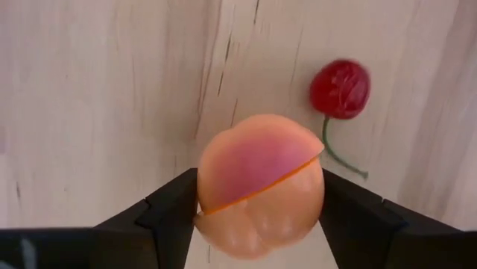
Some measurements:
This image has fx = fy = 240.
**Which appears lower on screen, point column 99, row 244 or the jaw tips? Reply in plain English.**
Point column 99, row 244 is lower in the camera image.

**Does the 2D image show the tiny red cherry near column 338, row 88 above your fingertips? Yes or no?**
Yes.

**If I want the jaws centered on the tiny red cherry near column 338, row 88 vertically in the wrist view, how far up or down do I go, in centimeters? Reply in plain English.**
Just 3.9 centimetres up.

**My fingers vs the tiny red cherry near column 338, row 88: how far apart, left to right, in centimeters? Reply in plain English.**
Something like 3.2 centimetres to the right.

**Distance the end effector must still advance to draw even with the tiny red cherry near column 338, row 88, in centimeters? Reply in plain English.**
0.6 centimetres from the fingertips.

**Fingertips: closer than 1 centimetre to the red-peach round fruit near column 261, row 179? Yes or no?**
No.

